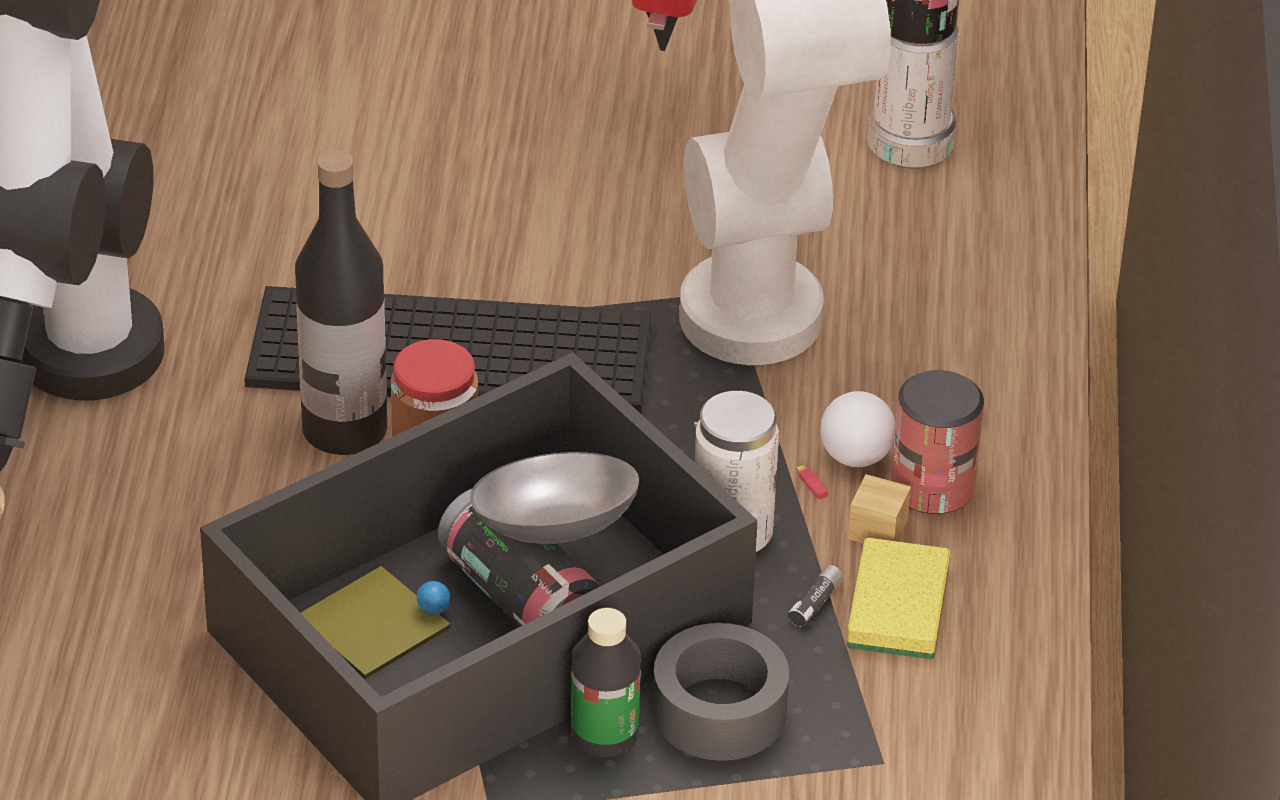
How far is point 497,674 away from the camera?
10.534 feet

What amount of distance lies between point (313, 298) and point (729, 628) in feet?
1.516

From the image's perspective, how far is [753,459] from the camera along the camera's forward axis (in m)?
3.375

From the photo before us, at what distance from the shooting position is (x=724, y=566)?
3.323 meters

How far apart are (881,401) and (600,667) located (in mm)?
448

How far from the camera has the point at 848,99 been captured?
3.946m

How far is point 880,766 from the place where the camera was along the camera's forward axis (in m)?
3.274

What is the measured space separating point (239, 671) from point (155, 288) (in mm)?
507

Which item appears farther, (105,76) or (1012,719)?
(105,76)

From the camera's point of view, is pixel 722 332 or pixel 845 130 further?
pixel 845 130

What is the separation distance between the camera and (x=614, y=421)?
11.249 ft

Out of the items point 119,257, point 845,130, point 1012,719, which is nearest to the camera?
point 1012,719

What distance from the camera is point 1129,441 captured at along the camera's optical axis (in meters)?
4.600

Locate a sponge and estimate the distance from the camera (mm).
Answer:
(898, 598), 3386 mm

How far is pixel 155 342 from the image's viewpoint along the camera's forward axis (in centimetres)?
359.9

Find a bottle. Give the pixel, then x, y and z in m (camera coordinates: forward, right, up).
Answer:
[341,321], at (3.438, -0.257, 0.067)

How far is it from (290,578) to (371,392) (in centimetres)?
20.9

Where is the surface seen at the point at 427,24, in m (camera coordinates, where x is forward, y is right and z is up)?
(4.023, -0.214, 0.378)

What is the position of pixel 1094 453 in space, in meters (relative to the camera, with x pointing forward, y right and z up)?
(4.747, 0.539, -0.063)
